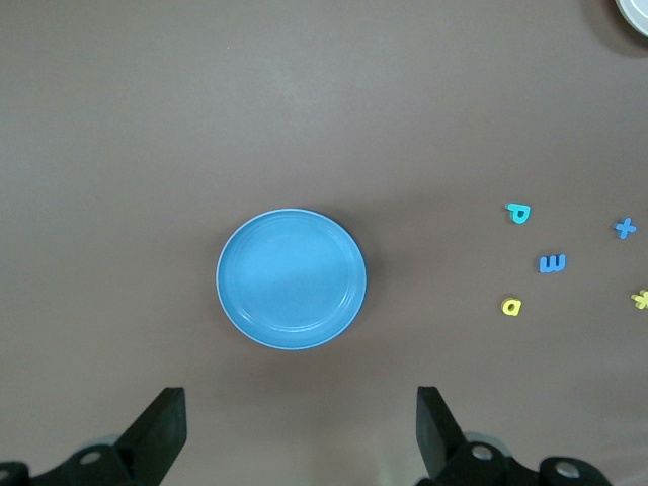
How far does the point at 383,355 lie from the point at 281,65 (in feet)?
1.375

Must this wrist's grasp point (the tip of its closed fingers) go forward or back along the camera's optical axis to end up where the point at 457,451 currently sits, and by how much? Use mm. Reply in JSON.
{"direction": "back", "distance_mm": 53}

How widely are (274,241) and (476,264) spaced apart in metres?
0.282

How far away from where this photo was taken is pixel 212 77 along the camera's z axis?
472 millimetres

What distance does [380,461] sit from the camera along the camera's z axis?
0.630 meters

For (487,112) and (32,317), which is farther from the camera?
(32,317)

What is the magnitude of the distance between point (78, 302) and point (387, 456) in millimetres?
520

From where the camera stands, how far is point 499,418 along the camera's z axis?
2.030 ft

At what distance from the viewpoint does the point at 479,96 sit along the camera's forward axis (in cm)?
49.1

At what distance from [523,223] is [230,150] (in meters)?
0.405

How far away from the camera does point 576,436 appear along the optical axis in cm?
63.5

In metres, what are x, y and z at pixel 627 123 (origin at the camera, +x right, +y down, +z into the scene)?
(0.392, -0.162, 0.508)

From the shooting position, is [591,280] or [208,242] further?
[591,280]

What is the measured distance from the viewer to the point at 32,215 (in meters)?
0.504

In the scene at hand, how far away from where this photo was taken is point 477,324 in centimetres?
57.4

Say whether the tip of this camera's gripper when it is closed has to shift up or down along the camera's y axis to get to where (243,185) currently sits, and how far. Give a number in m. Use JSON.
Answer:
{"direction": "up", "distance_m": 0.142}

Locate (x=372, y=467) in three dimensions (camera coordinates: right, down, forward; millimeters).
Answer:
(73, 357, 633)

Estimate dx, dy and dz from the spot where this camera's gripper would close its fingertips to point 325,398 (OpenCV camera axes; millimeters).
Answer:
(8, 167, 430)

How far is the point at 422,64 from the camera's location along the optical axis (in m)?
0.478

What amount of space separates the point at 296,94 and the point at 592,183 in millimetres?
413

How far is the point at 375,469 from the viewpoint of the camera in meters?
0.634

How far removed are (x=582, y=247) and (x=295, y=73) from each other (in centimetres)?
45.9

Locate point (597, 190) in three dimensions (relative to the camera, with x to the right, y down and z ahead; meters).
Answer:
(0.369, -0.077, 0.529)

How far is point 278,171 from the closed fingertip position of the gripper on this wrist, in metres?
0.380

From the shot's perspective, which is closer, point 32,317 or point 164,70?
point 164,70
